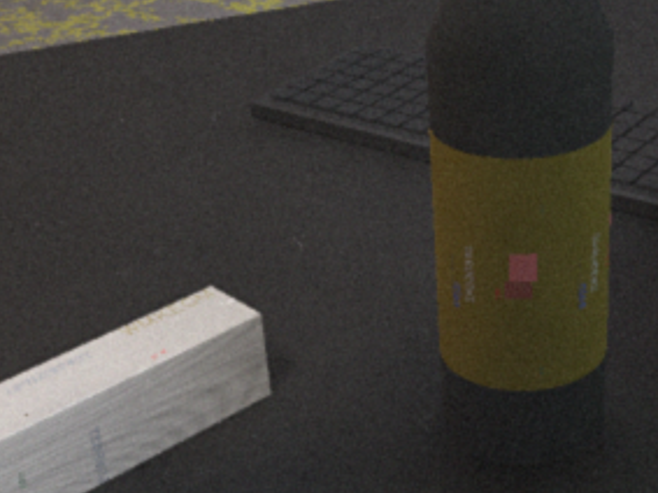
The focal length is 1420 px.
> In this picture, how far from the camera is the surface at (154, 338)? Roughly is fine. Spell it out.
twenty-six inches
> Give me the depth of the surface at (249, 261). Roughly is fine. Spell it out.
thirty-two inches
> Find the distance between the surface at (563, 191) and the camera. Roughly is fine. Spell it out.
twenty-two inches
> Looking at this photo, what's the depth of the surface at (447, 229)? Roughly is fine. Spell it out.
twenty-three inches
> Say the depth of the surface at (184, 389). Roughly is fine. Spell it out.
twenty-six inches
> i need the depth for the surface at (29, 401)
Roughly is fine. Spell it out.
twenty-four inches
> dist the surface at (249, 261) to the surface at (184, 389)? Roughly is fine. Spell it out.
seven inches
